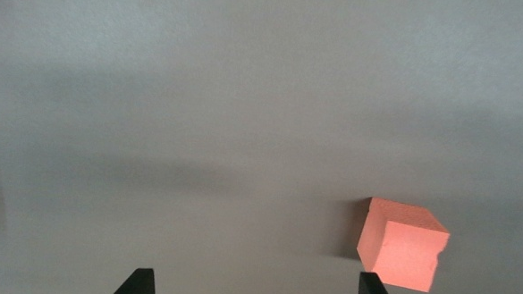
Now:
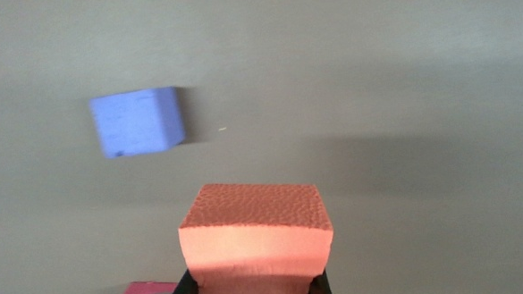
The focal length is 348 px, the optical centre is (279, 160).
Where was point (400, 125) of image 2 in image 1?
[165, 37]
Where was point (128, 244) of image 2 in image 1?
out of view
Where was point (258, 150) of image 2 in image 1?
[7, 45]
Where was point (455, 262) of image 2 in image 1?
[233, 212]
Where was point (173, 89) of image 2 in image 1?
out of view
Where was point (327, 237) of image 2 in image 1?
moved
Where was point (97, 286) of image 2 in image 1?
out of view
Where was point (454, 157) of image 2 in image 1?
[228, 85]
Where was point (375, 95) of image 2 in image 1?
out of view
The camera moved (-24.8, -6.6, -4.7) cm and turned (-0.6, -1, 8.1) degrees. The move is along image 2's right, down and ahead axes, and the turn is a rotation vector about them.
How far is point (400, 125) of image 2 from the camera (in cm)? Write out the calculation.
Match in image 1: (165, 37)
Lens distortion: small
Without the rotation = (165, 37) rotated by (0.6, 1, -8.1) degrees = (155, 50)
Disparity in x = 155 - 400 = -245 px
Pixels from centre = 155 - 279 = -124 px
Depth = (focal length × move right - pixels from centre × move ahead) / disparity = (348 × (-24.8) - (-124) × (-4.7)) / (-245) = (-8630.4 - 582.8) / (-245) = -9213.2 / (-245) = 37.6 cm
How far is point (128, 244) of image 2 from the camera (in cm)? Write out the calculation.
Match in image 1: out of view, so can't triangulate
Depth by eye ≈ 41.7 cm
